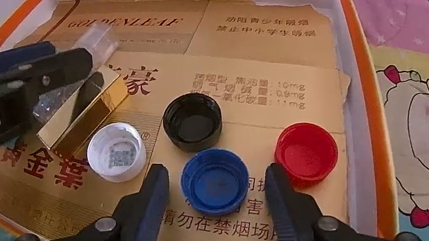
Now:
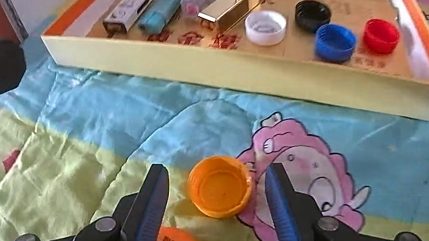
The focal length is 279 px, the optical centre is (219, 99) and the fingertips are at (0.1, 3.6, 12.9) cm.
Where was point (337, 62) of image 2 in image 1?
[216, 218]
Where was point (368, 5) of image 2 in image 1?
[300, 77]
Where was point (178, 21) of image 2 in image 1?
[29, 132]
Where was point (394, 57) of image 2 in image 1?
[328, 185]
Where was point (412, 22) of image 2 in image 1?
[365, 112]
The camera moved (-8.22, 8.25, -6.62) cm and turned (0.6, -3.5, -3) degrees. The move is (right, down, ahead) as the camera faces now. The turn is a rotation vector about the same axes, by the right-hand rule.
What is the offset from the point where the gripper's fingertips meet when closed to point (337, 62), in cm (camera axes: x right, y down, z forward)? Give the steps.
In image 1: (216, 218)
Lens distortion: large, but it has little effect on this depth
With the camera's turn undone = (216, 218) rotated by (-0.6, 3.5, 3) degrees = (227, 222)
Disparity in y = 222 - 62 = 160 px
Pixels from centre = 222 - 99 = 123 px
Depth = (focal length * move down - pixels from centre * move ahead) / disparity = (279 * 8.25 - 123 * (-6.62)) / 160 = (2301.75 - (-814.26)) / 160 = 3116.01 / 160 = 19.5 cm
Right of the camera ≈ 8.8 cm
Down from the camera ≈ -2.7 cm
Offset = (right, down, depth) - fingertips = (8.8, -2.7, 19.5) - (0.1, 3.6, 12.9) = (8.7, -6.3, 6.6) cm
Between the fingers? no
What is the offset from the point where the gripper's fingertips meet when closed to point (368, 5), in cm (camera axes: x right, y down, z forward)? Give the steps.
In image 1: (300, 77)
Lens distortion: too large to triangulate
Depth by eye ≈ 23.1 cm
Right of the camera ≈ 14.4 cm
Down from the camera ≈ -9.1 cm
Offset = (right, down, depth) - fingertips = (14.4, -9.1, 23.1) - (0.1, 3.6, 12.9) = (14.3, -12.7, 10.2) cm
Between the fingers? no
